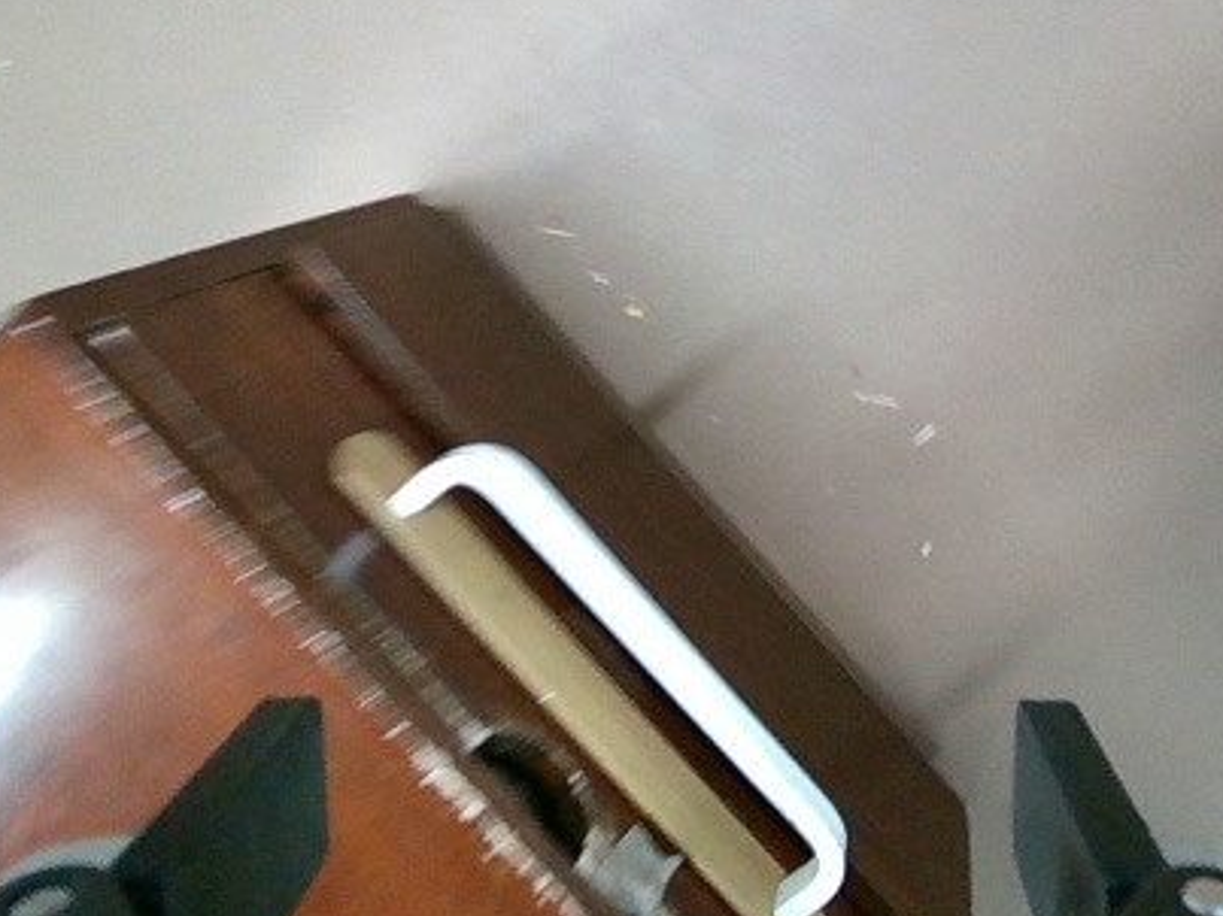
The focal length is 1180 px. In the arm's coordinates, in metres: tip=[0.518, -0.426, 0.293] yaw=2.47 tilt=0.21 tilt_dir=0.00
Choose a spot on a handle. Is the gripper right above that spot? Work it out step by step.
Handle: at (653, 632)
Spot straight below the gripper: (848, 278)
Error right in the picture ≈ -0.039 m
Error up in the picture ≈ -0.063 m
Picture right, in the arm's axes = (cos(yaw), sin(yaw)) = (cos(2.47), sin(2.47)) = (-0.783, 0.622)
Picture up, in the arm's axes = (-sin(yaw), cos(yaw)) = (-0.622, -0.783)
Move = error right · picture right + error up · picture up = -0.039 · (-0.783, 0.622) + (-0.063) · (-0.622, -0.783) = (0.070, 0.025) m
Target = tip + move = (0.518, -0.426) + (0.070, 0.025) = (0.588, -0.401) m
Distance to move = √(0.070² + 0.025²) = 0.074 m
Lined up (within 0.02 m)? 0.074 ≥ 0.02, so no
